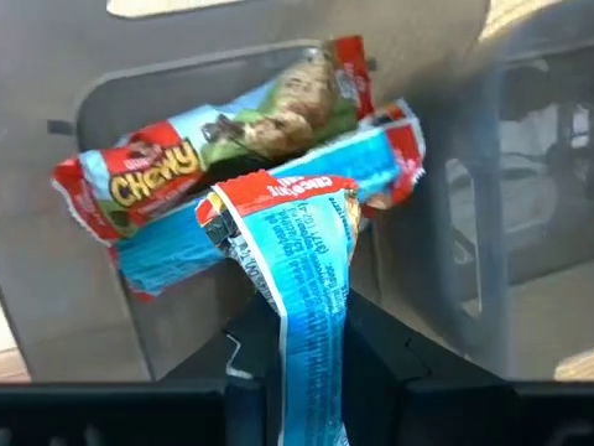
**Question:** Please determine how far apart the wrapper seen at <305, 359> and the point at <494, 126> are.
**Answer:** approximately 8.9 cm

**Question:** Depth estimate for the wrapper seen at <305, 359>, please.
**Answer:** approximately 7.9 cm

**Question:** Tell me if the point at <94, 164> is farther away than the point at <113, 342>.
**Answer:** nope

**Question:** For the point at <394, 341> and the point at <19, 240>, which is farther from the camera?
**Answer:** the point at <19, 240>

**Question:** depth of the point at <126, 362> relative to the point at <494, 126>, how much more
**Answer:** approximately 5.7 cm

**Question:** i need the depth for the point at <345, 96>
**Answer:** approximately 16.2 cm

